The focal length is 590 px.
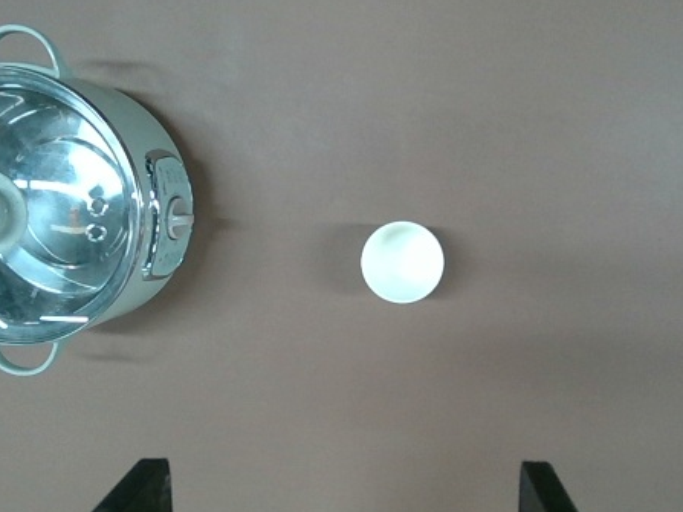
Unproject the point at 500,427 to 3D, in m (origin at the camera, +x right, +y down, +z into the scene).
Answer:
(0.179, 0.192, 0.649)

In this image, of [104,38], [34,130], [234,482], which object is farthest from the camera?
[234,482]

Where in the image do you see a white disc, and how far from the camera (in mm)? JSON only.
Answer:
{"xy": [402, 263], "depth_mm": 591}

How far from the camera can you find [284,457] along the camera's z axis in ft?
2.233

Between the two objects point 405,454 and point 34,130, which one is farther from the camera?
point 405,454

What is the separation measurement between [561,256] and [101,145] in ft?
1.568

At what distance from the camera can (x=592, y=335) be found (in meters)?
0.625

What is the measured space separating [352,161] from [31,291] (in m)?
0.343

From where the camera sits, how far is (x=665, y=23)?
576 millimetres

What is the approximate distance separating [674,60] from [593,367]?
1.085 ft

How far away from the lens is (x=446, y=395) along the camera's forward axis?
65.1 cm

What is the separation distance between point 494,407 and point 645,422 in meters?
0.169

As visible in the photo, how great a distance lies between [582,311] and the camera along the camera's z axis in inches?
24.50

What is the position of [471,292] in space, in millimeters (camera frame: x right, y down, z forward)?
(141, 40, 633)

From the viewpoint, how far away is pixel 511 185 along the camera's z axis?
613mm

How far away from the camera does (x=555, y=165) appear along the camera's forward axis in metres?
0.606

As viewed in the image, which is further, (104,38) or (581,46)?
(104,38)

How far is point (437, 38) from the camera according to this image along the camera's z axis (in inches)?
23.68
